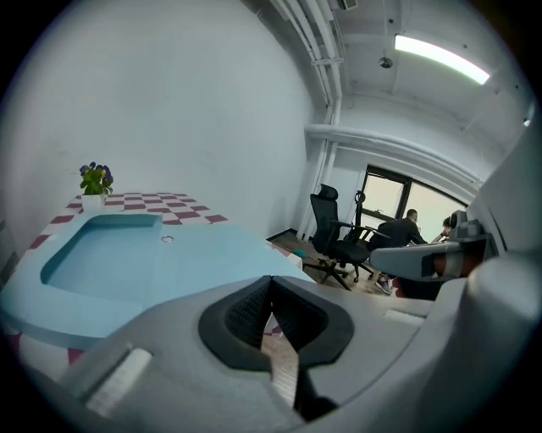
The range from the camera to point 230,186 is 1.07 metres.
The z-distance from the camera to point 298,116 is 1.58 metres.
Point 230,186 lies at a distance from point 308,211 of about 1.62 metres.
